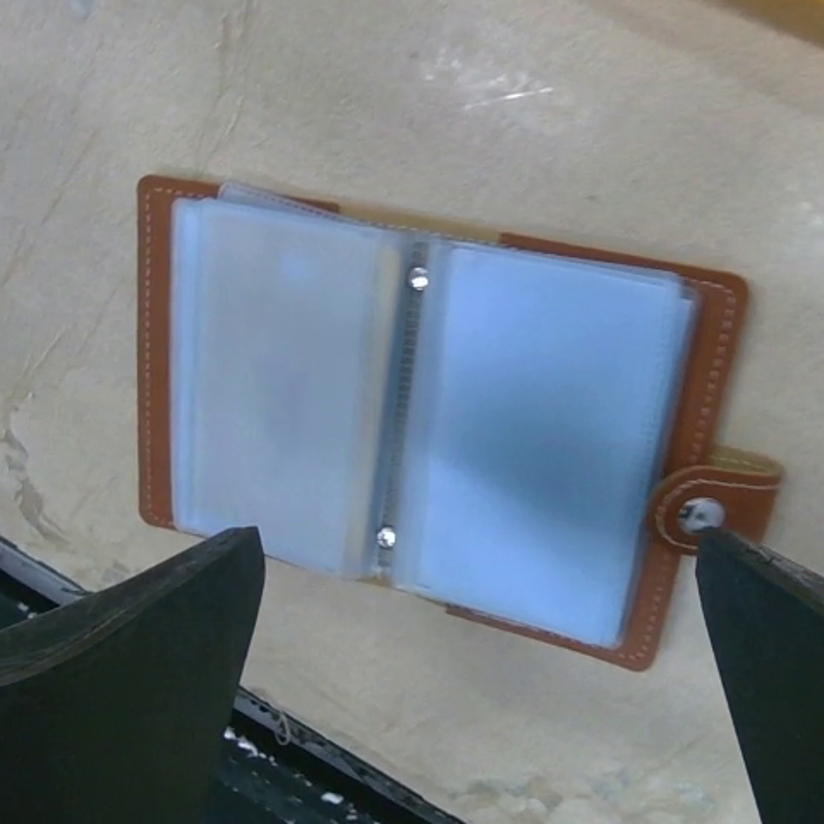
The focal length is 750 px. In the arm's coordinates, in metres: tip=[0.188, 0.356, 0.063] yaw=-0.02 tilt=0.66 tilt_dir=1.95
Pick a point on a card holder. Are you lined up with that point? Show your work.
Card holder: at (428, 387)
Going straight down, the gripper lands at: (523, 497)
Gap right in the picture ≈ -0.025 m
Gap up in the picture ≈ 0.027 m
Picture right, in the arm's axes = (cos(yaw), sin(yaw)) = (cos(-0.02), sin(-0.02)) = (1.000, -0.020)
Picture up, in the arm's axes = (-sin(yaw), cos(yaw)) = (0.020, 1.000)
Move = gap right × picture right + gap up × picture up = -0.025 × (1.000, -0.020) + 0.027 × (0.020, 1.000) = (-0.024, 0.028) m
Target = tip + move = (0.188, 0.356) + (-0.024, 0.028) = (0.164, 0.384) m
Distance to move = √((-0.024)² + 0.028²) = 0.037 m
Lined up (within 0.02 m)? 0.037 ≥ 0.02, so no
